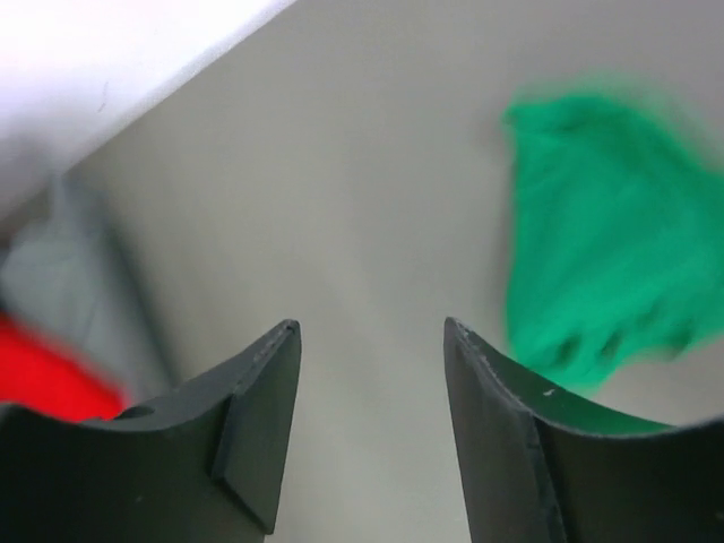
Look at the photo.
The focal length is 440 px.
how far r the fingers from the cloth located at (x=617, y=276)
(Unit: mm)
254 millimetres
